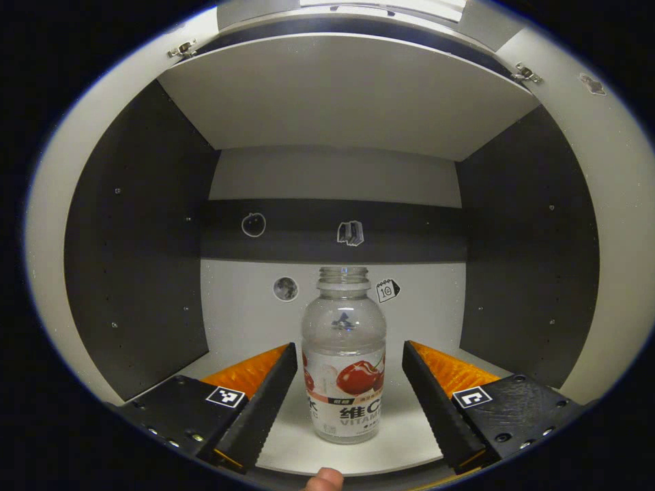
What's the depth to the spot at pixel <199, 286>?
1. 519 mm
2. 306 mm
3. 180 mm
2.
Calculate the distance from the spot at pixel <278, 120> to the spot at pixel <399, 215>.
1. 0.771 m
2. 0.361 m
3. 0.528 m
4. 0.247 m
4.
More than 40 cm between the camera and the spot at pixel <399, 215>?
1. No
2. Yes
1.
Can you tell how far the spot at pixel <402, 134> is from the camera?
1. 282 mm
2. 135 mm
1.
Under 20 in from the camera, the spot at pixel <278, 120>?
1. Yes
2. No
1.
